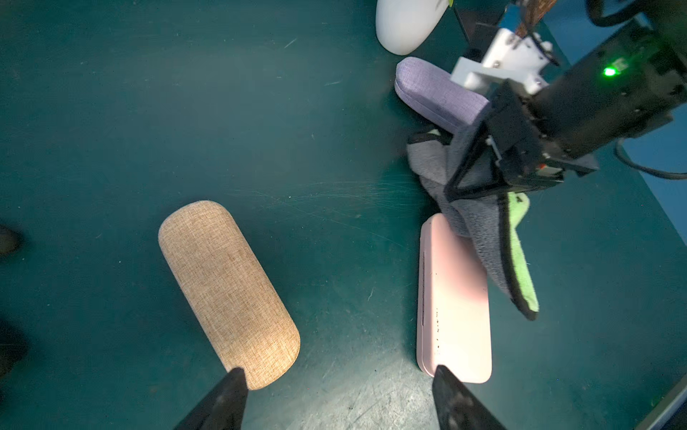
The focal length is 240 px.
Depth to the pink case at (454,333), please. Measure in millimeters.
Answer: 236 mm
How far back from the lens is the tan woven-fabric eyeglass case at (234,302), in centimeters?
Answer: 20 cm
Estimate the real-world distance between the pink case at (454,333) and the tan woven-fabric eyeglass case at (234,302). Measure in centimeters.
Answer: 21 cm
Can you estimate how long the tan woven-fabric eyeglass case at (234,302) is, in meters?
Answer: 0.16 m
